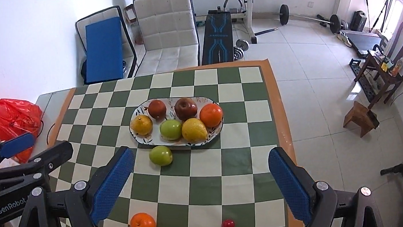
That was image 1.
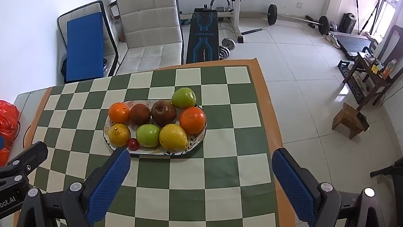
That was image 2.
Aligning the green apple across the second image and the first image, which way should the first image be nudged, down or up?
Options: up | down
up
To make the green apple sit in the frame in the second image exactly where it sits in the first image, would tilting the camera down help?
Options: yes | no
no
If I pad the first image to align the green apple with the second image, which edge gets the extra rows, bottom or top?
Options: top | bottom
bottom
